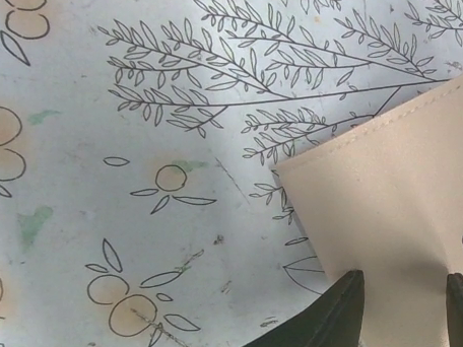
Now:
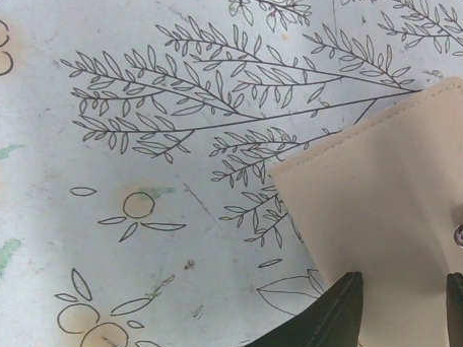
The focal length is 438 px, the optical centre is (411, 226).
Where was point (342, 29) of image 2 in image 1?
[371, 16]
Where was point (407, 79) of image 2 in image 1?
[430, 69]
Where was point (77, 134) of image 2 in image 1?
[112, 103]
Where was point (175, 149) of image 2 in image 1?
[208, 124]
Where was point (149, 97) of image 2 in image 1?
[185, 71]
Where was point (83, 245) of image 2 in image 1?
[115, 215]
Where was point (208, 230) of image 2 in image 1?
[238, 206]
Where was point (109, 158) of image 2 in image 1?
[143, 129]
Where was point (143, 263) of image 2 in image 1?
[174, 236]
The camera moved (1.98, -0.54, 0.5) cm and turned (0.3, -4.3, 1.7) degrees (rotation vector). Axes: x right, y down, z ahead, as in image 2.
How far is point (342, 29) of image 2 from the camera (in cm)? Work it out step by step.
Match in image 1: (371, 16)
Lens distortion: small
With the camera's turn undone = (371, 16) rotated by (-0.3, 4.3, -1.7) degrees = (398, 21)
Shift in x = 398 - 342 = 56 px
Pixels from centre = 398 - 411 = -13 px
Depth = (focal length * move right - pixels from centre * move ahead) / shift = (438 * 1.98 - (-13) * 0.5) / 56 = (867.24 - (-6.5)) / 56 = 873.74 / 56 = 15.6 cm
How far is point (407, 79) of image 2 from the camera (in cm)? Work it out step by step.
Match in image 1: (430, 69)
Lens distortion: small
With the camera's turn undone = (430, 69) rotated by (-0.3, 4.3, -1.7) degrees = (458, 70)
Shift in x = 458 - 407 = 51 px
Pixels from centre = 458 - 411 = 47 px
Depth = (focal length * move right - pixels from centre * move ahead) / shift = (438 * 1.98 - 47 * 0.5) / 51 = (867.24 - 23.5) / 51 = 843.74 / 51 = 16.5 cm
